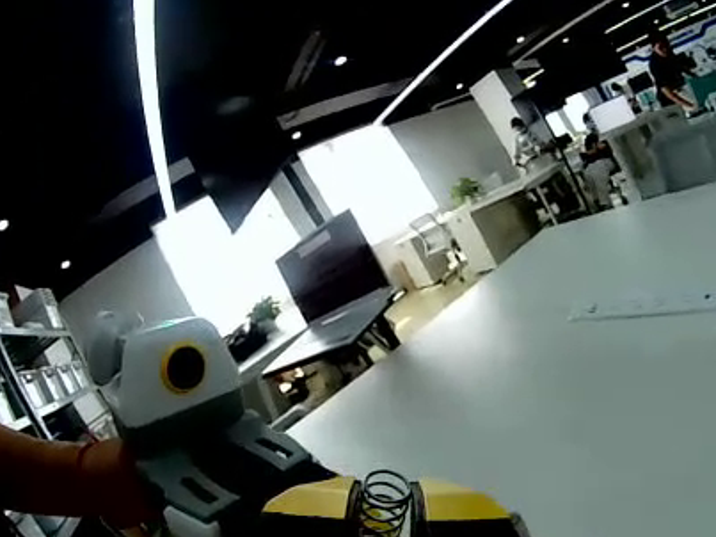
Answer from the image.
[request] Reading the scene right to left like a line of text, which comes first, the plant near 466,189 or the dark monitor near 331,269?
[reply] the plant
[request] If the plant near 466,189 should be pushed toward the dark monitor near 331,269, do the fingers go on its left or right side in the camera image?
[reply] right
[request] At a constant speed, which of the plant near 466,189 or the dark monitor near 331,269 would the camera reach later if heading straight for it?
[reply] the plant
